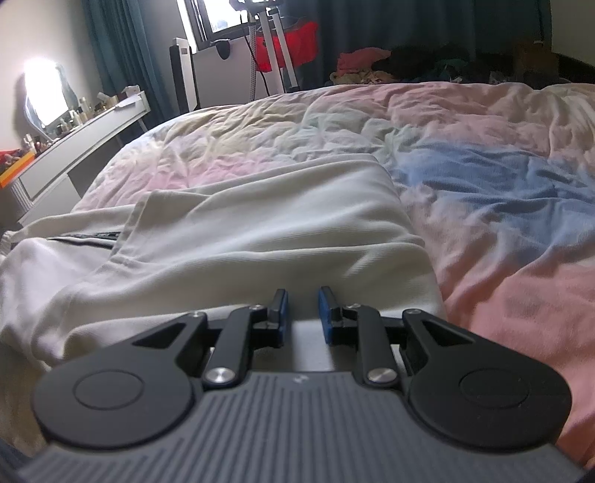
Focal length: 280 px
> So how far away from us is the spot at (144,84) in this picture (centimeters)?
144.0 cm
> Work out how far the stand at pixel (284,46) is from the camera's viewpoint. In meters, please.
1.003 m
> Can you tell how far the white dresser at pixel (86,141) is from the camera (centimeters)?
102.4 cm
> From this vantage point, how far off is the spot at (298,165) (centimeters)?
24.7 cm
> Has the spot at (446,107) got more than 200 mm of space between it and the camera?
yep
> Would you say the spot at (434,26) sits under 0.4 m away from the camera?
nope
